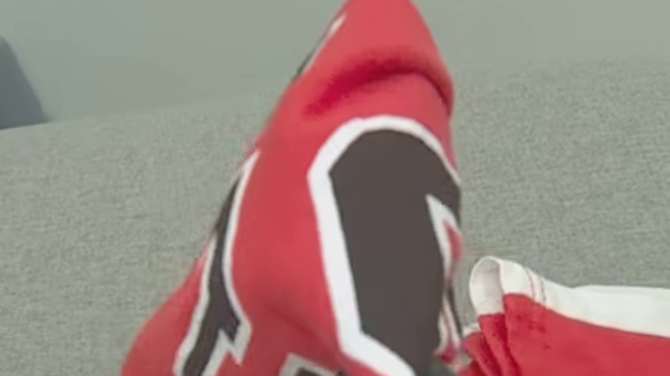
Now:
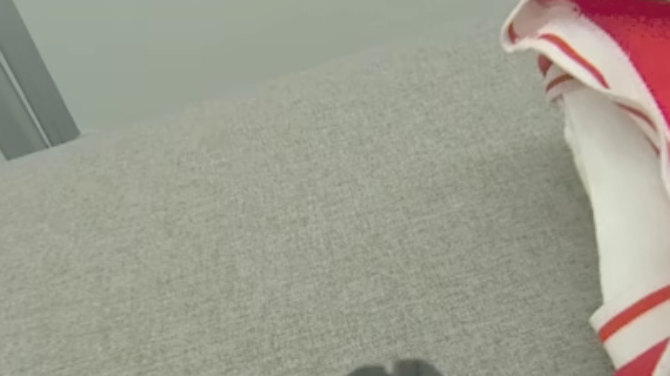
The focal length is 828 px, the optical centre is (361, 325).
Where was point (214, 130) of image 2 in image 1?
[44, 240]
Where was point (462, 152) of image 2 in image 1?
out of view
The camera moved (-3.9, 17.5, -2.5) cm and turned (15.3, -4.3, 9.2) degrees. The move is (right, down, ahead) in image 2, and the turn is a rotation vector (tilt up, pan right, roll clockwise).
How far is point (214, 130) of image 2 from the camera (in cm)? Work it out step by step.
Same point in image 1: (44, 240)
Lens distortion: small
Corrected for the turn = (44, 240) rotated by (-15.3, 4.3, -9.2) degrees = (117, 508)
Parallax in y = 508 − 130 = 378 px
Pixels from centre = 508 − 325 = 183 px
Depth = (focal length × move down − pixels from centre × move ahead) ÷ parallax = (828 × 17.5 − 183 × (-2.5)) ÷ 378 = (14490 − (-457.5)) ÷ 378 = 14947.5 ÷ 378 = 39.5 cm
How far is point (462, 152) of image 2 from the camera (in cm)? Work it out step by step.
Same point in image 1: out of view, so can't triangulate
Depth ≈ 31.7 cm
